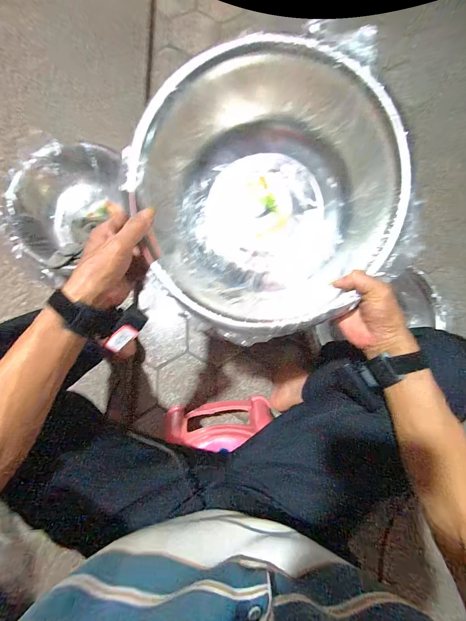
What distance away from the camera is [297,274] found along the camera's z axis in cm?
43.3

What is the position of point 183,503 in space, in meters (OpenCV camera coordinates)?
(-0.072, 0.280, 0.390)

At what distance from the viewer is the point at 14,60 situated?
2.865ft

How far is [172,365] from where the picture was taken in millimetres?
814

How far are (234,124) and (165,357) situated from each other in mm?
629

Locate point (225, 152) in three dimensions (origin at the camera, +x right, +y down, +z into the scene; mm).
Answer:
(-11, -246, 419)

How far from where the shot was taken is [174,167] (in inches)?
15.71

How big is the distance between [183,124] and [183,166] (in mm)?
55

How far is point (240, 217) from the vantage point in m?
0.462

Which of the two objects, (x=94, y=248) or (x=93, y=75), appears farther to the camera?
(x=93, y=75)

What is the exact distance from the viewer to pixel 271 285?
43.4 centimetres

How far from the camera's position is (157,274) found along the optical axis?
1.173 feet

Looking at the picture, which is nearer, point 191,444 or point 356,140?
point 356,140

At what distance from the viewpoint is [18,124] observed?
0.860 m

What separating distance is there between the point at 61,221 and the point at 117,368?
0.460m

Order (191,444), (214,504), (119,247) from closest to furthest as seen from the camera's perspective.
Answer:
1. (119,247)
2. (214,504)
3. (191,444)

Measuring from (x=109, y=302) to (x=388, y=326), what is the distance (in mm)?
333

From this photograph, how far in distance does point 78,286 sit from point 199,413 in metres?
0.511

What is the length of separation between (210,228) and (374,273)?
0.857 ft

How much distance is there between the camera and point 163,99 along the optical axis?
13.02 inches

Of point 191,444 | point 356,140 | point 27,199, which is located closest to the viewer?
point 356,140

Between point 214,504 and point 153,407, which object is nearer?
point 214,504

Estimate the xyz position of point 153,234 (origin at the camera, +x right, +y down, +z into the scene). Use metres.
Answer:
(-0.108, -0.103, 0.368)
